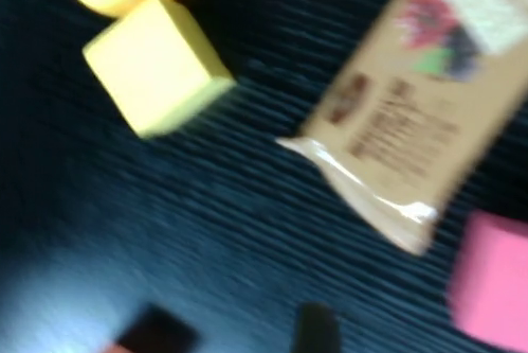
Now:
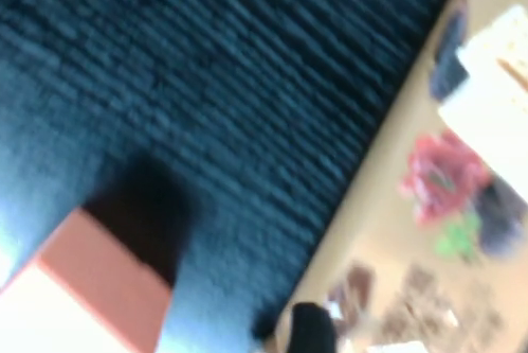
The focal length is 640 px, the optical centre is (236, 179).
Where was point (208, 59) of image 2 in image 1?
[157, 235]
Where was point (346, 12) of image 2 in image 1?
[222, 189]
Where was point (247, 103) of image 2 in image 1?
[184, 254]
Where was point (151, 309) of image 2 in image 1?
out of view
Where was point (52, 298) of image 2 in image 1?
out of view
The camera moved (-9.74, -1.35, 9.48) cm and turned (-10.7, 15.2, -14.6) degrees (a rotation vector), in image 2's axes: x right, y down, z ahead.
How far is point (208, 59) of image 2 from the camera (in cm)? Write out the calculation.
In image 1: (157, 235)
Lens distortion: small
Corrected for the turn = (157, 235) rotated by (10.7, -15.2, 14.6) degrees = (-22, 69)
Parallax in x = -22 - 208 = -230 px
Pixels from centre = -22 - 236 = -258 px
Depth = (focal length · move right - pixels from centre · move ahead) / parallax = (640 · (-9.74) - (-258) · 9.48) / (-230) = (-6233.6 - (-2445.84)) / (-230) = -3787.76 / (-230) = 16.5 cm
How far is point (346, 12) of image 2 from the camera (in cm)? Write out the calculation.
In image 1: (222, 189)
Lens distortion: small
Corrected for the turn = (222, 189) rotated by (10.7, -15.2, 14.6) degrees = (60, 40)
Parallax in x = 60 - 346 = -286 px
Pixels from centre = 60 - 236 = -176 px
Depth = (focal length · move right - pixels from centre · move ahead) / parallax = (640 · (-9.74) - (-176) · 9.48) / (-286) = (-6233.6 - (-1668.48)) / (-286) = -4565.12 / (-286) = 16.0 cm
